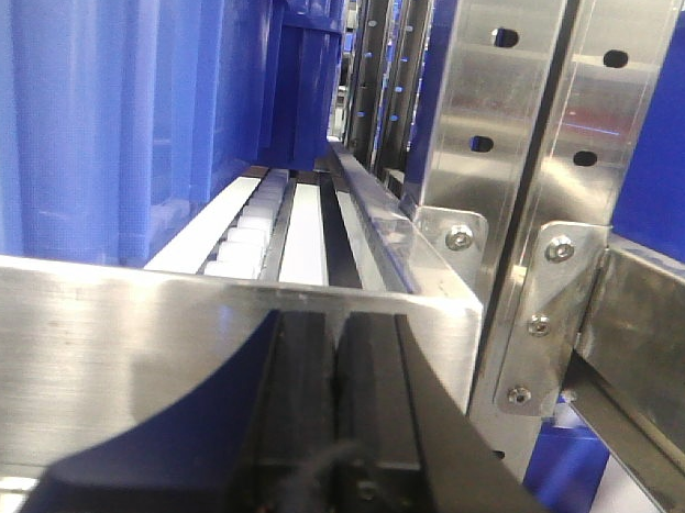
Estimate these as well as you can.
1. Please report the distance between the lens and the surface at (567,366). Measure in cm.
I'd say 32.9 centimeters.
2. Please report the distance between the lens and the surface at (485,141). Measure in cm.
I'd say 26.3 centimeters.
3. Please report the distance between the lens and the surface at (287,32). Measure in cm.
I'd say 57.1 centimeters.
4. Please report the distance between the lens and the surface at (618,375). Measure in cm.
I'd say 29.3 centimeters.
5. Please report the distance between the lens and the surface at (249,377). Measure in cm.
I'd say 8.6 centimeters.
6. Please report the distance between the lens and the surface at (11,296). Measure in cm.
I'd say 14.2 centimeters.
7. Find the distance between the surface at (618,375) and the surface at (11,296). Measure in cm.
Just about 28.0 centimeters.
